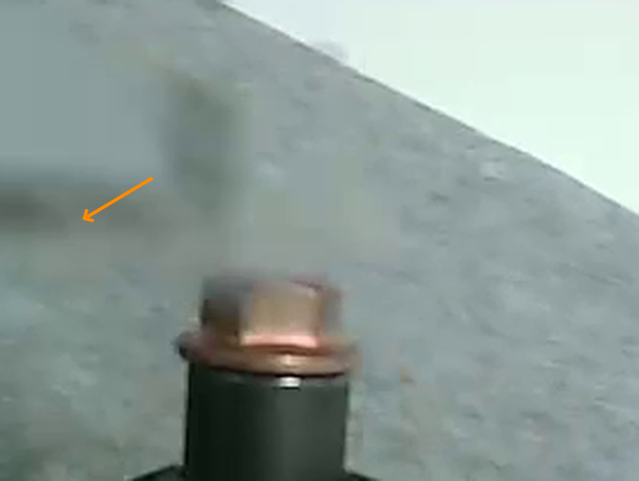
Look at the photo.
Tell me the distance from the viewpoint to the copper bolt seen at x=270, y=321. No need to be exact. 116 mm
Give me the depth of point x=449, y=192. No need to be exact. 417 mm
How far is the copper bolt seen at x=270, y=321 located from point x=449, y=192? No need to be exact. 309 mm
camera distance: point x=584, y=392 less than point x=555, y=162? yes
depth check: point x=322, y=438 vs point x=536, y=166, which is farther point x=536, y=166
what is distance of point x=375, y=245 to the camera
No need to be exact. 372 mm
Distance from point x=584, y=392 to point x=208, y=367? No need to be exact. 247 mm
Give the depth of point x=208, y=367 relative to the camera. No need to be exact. 115 mm
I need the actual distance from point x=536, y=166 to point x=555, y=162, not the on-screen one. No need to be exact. 9 mm
